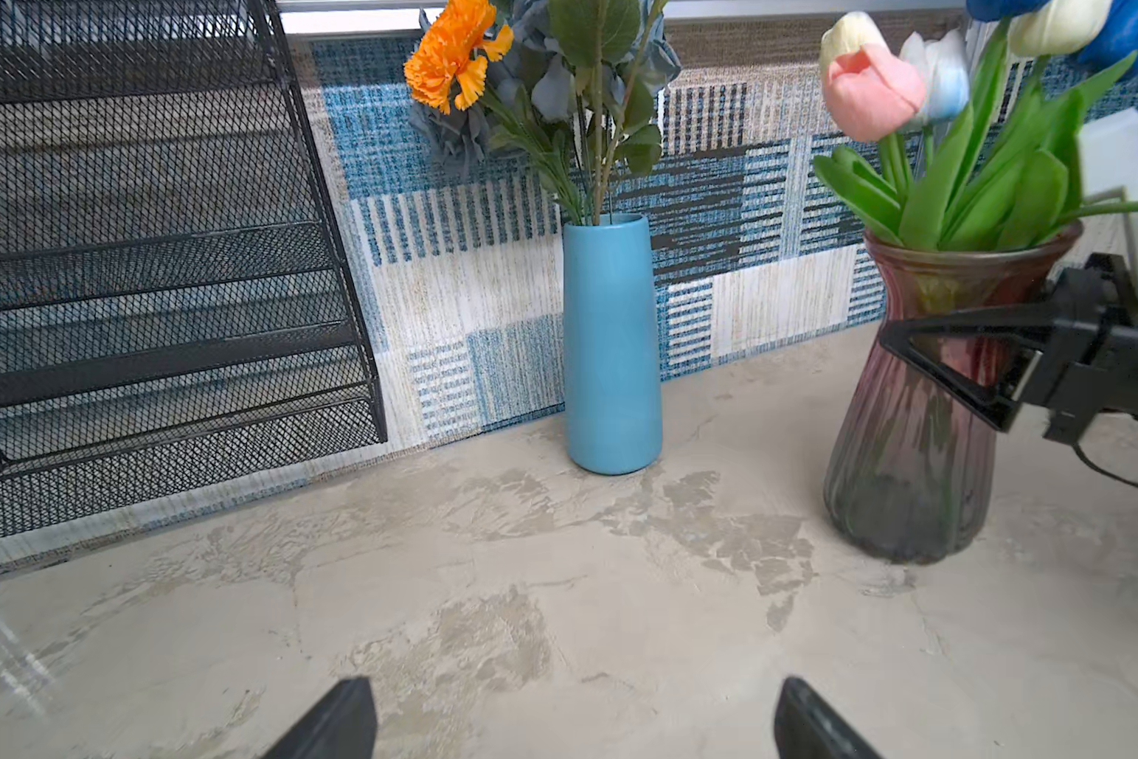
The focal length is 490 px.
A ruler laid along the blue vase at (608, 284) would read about 0.217 meters.
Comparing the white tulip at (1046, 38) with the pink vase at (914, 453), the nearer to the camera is the white tulip.
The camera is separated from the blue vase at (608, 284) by 0.405 meters.
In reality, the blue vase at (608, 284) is 0.084 meters wide.
